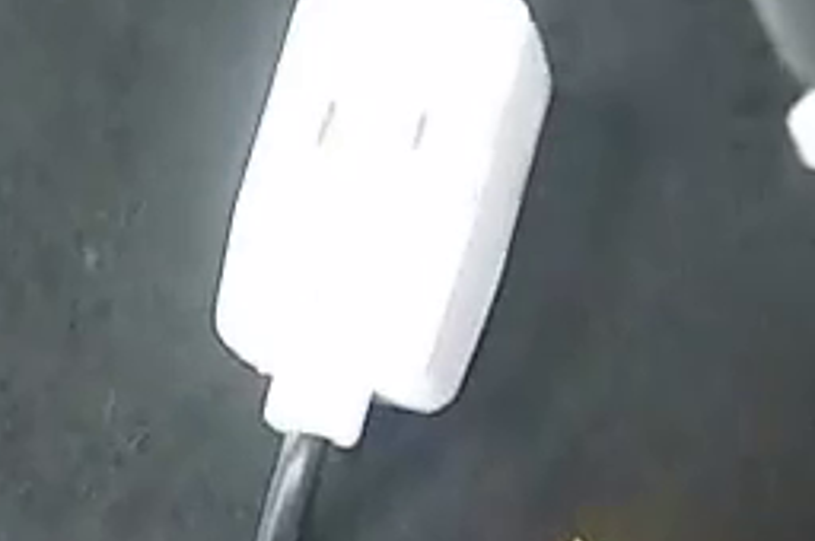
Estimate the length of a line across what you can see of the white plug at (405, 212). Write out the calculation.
Physical size ≈ 3.4 cm
Endpoints: (245, 169), (506, 240)
Size in pixels = √((506 - 245)² + (240 - 169)²) = 270 px
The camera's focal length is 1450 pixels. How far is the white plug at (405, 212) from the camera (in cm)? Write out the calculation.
Distance from the camera = focal length × physical size / size in pixels = 1450 × 3.4 / 270 = 18.3 cm
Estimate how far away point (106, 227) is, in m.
0.21
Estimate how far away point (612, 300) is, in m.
0.18
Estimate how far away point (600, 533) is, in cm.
17.2
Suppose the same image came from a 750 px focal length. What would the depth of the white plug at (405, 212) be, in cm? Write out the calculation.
Distance from the camera = focal length × physical size / size in pixels = 750 × 3.4 / 270 = 9.4 cm
